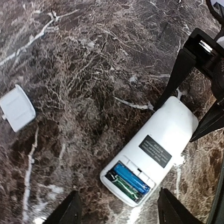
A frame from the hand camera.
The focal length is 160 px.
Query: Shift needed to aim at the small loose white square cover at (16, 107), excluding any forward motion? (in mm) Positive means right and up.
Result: (-120, +26)
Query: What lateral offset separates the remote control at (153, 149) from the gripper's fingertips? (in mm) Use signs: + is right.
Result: +36
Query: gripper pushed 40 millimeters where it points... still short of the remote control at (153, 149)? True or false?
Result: True.
